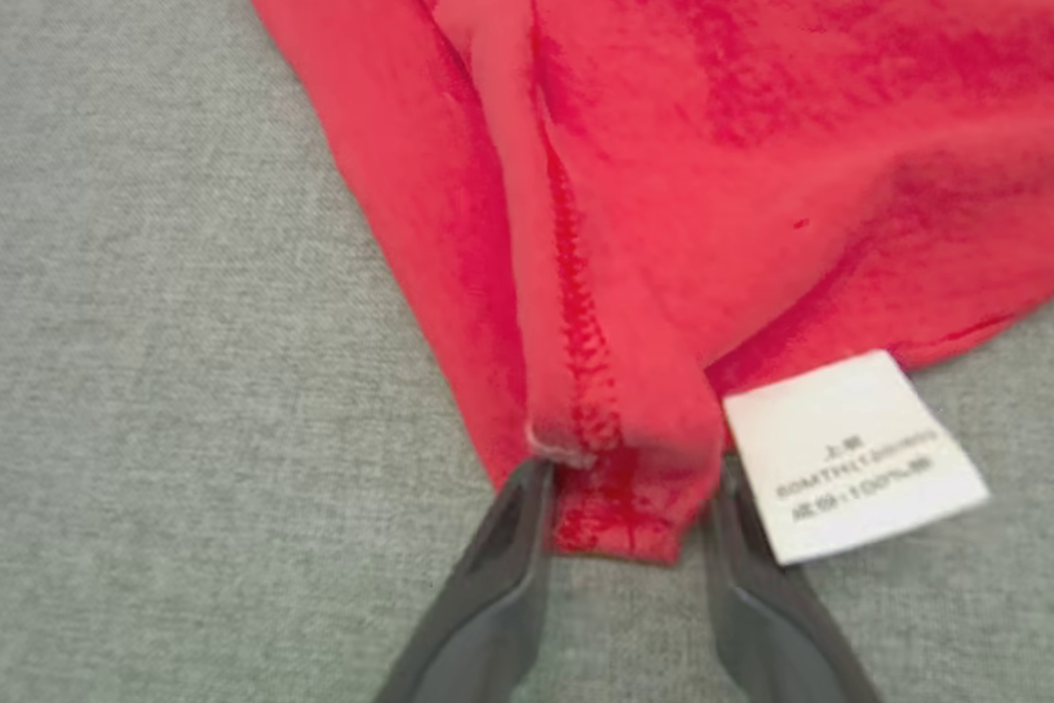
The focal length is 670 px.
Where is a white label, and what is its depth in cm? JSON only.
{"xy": [849, 452], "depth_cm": 9.4}
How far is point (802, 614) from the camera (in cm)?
7.6
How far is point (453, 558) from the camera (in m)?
0.10
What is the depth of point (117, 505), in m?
0.10
